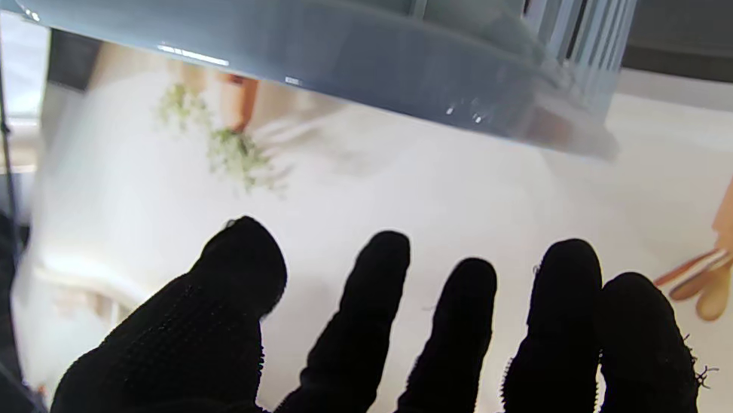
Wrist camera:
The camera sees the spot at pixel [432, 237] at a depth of 54.8 cm.
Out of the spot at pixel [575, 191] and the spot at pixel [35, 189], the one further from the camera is the spot at pixel [35, 189].
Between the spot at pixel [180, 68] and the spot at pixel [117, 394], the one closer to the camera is the spot at pixel [117, 394].
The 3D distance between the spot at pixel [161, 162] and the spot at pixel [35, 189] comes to 42.4 cm.
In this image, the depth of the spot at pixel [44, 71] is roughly 101.4 cm.
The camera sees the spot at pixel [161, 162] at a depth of 83.4 cm.
